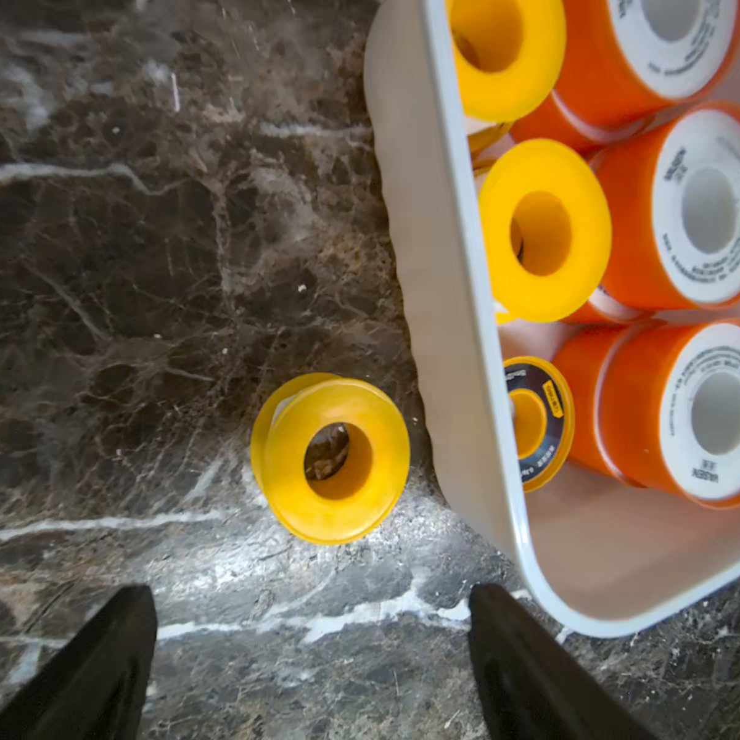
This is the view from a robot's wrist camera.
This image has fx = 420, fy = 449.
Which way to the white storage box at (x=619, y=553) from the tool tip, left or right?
right
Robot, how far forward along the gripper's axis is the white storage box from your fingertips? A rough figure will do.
~6 centimetres
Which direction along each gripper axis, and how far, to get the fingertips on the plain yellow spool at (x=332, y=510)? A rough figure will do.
right by 1 centimetre, down by 2 centimetres, forward by 5 centimetres
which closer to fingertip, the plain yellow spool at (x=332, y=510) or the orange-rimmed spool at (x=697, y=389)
the plain yellow spool
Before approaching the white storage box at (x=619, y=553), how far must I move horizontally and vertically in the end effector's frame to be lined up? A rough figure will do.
right by 13 centimetres, down by 5 centimetres
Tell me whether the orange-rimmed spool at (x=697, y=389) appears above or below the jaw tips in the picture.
above
